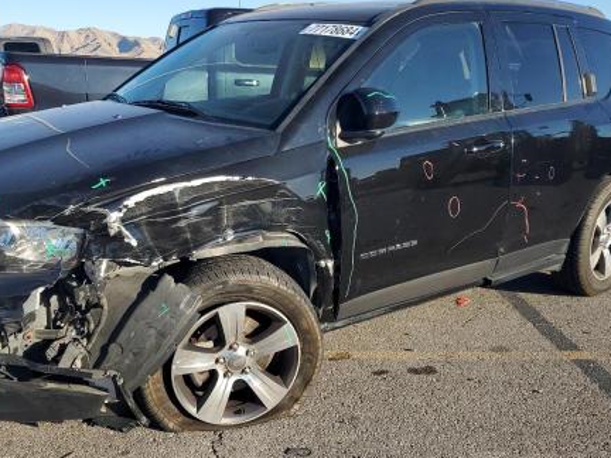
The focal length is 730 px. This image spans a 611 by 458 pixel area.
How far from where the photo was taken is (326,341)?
4.33 m

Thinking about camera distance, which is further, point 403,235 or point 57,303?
point 403,235

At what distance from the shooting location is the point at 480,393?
146 inches

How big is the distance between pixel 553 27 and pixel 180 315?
10.2 ft

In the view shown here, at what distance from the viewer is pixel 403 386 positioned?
377 cm

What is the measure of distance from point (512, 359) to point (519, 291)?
4.20 ft

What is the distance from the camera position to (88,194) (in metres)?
2.74

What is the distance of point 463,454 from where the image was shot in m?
3.13

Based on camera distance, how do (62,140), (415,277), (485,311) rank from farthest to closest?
(485,311), (415,277), (62,140)

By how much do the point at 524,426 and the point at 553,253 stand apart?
163cm

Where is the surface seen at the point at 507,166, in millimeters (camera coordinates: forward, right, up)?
(4048, 1102, 344)

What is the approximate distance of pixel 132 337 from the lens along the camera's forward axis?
2761mm

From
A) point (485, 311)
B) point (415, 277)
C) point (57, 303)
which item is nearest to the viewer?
point (57, 303)

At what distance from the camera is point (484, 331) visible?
4.56 metres

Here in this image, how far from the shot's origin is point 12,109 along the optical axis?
7801 millimetres

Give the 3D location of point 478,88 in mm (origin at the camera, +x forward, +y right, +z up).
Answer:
(4001, 936, 761)

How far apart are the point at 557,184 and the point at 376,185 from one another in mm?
1547

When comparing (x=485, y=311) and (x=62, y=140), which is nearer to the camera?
(x=62, y=140)

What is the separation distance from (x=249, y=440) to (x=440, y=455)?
32.4 inches

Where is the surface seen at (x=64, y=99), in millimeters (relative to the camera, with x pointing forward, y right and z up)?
(7968, -2649, 1421)

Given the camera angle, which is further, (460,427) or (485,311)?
(485,311)

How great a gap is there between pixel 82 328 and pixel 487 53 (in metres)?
2.65

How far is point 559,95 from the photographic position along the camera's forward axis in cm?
448
